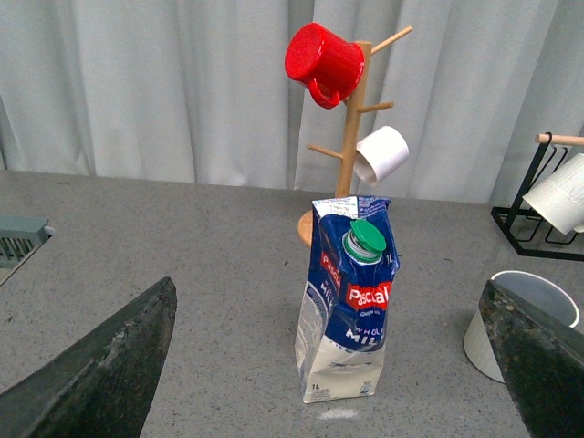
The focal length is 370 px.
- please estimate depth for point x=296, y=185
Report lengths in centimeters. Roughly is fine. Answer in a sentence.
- Along the camera's viewing axis, point x=296, y=185 is 71 centimeters out.
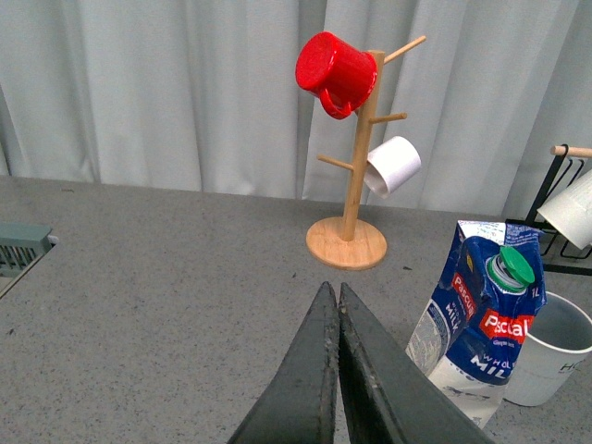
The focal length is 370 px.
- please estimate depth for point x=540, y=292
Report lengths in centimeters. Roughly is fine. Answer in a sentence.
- Along the camera's viewing axis, point x=540, y=292 is 26 centimeters out.
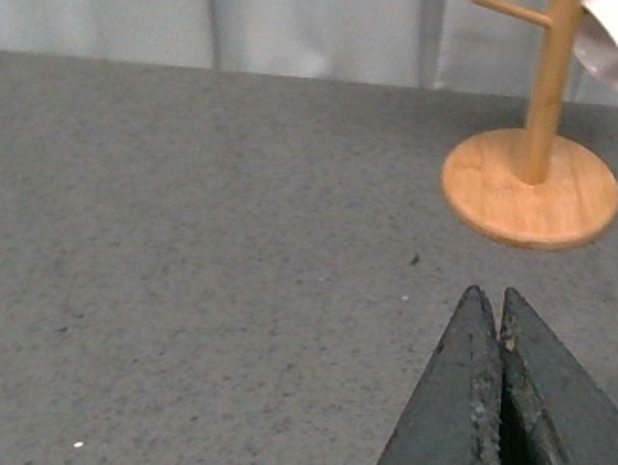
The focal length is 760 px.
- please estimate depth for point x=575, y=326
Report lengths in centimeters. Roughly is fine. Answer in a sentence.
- Along the camera's viewing axis, point x=575, y=326 is 44 centimeters out.
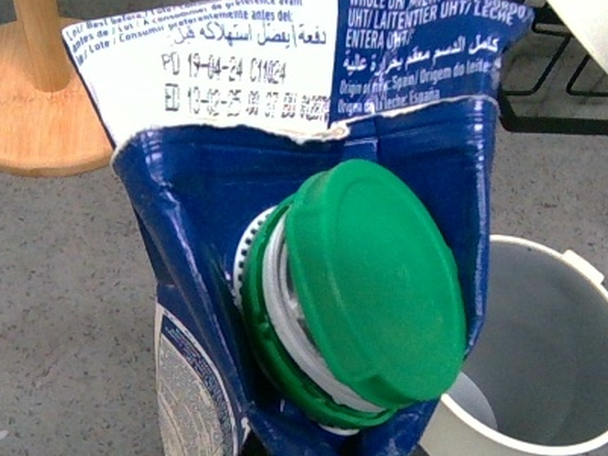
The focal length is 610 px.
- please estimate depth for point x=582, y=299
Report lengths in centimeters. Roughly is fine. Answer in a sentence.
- Along the camera's viewing axis, point x=582, y=299 is 22 centimeters out.
